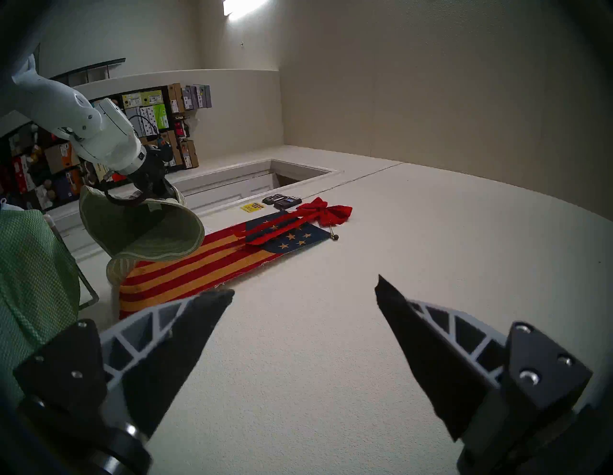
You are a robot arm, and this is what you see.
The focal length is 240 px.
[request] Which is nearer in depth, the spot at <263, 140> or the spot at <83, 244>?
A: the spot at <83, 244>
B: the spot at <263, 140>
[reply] A
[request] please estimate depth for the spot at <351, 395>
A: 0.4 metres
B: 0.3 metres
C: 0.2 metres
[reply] A
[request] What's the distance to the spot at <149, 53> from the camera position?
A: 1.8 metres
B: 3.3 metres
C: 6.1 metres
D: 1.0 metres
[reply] B
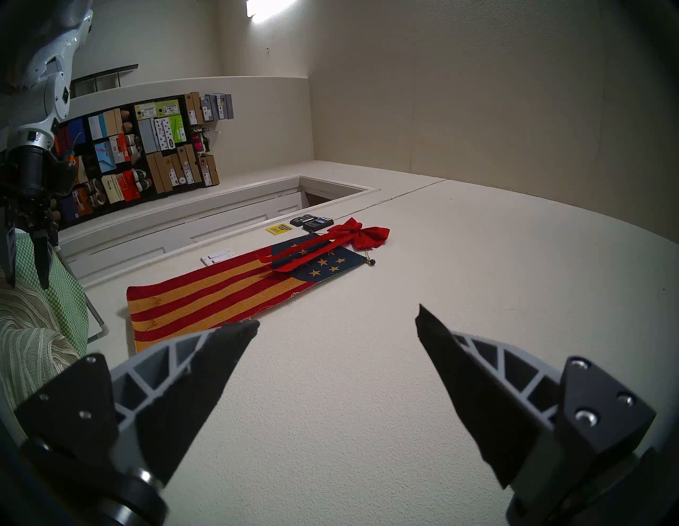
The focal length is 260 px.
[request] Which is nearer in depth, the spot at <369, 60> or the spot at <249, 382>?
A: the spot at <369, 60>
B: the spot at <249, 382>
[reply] B
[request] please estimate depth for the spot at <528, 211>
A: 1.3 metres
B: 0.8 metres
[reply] A
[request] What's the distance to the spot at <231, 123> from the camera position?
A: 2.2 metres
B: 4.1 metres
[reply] A
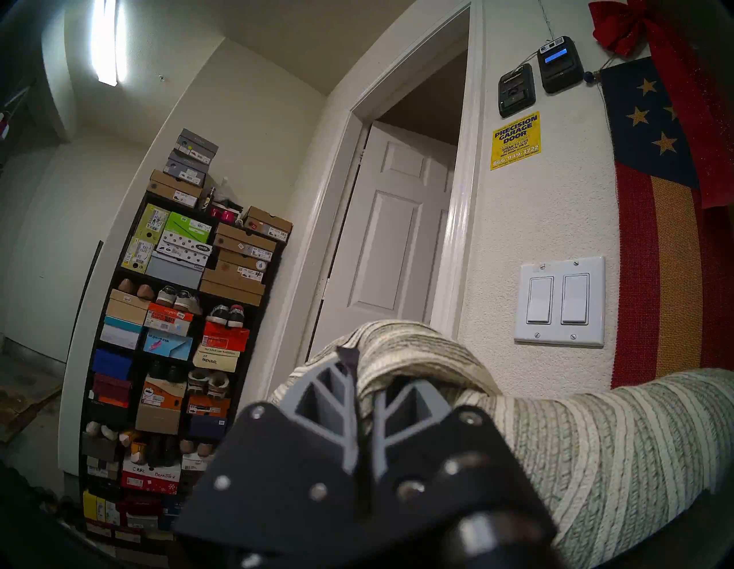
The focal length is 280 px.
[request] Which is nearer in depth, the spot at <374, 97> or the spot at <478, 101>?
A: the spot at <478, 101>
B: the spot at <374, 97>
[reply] A
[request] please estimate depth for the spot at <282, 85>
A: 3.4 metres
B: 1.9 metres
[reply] B
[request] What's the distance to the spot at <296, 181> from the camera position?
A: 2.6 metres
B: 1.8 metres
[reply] B
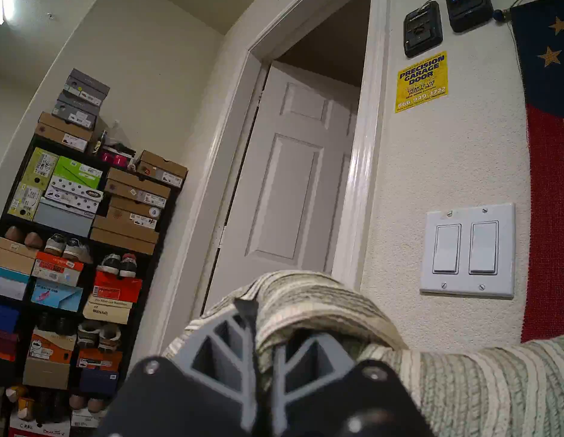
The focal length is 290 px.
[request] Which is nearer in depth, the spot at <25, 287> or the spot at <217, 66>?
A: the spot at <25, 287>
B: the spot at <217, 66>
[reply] A
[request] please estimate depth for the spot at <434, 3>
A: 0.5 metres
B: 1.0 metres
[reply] A
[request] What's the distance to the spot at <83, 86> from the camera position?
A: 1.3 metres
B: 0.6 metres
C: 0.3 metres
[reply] A
